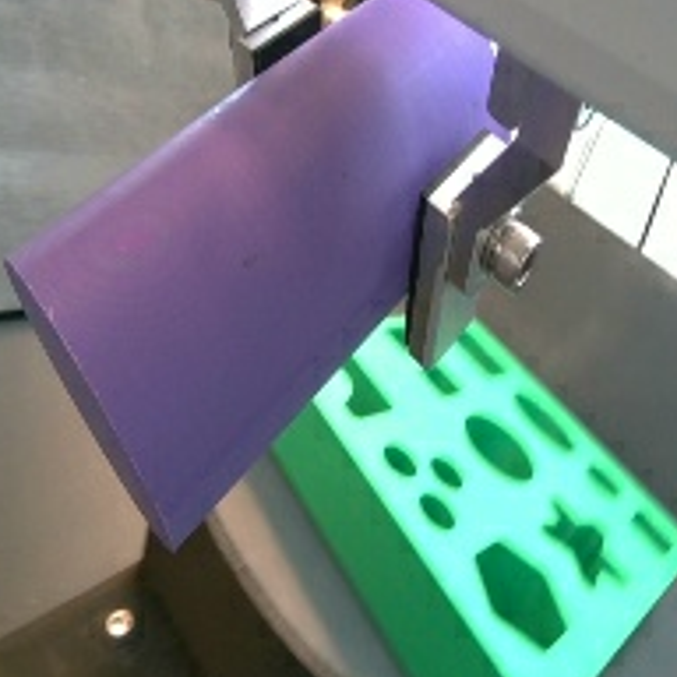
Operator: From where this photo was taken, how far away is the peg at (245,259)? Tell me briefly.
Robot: Measured from the camera, the peg at (245,259) is 9.8cm away.
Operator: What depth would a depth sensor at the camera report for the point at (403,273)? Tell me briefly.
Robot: The range from the camera to the point at (403,273) is 12.1cm.
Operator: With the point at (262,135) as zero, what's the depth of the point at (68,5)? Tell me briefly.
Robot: The range offset of the point at (68,5) beyond the point at (262,135) is 29.9cm.
